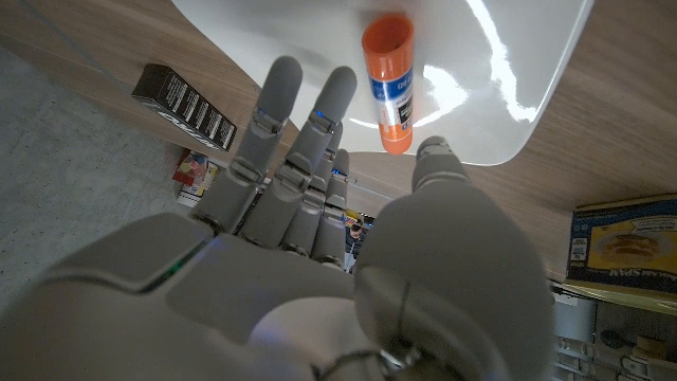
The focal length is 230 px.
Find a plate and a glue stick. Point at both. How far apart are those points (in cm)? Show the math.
Plate: pixel (529, 96), depth ≈ 13.6 cm
Glue stick: pixel (390, 78), depth ≈ 13.1 cm
Offset across the image ≈ 8.2 cm
Depth offset = 13.6 − 13.1 = 0.5 cm
Distance = √(offset across the image² + depth offset²) = √(8.2² + 0.5²) = 8.2 cm
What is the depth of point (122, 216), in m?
0.803
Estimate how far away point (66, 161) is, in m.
0.573
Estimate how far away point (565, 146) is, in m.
0.186
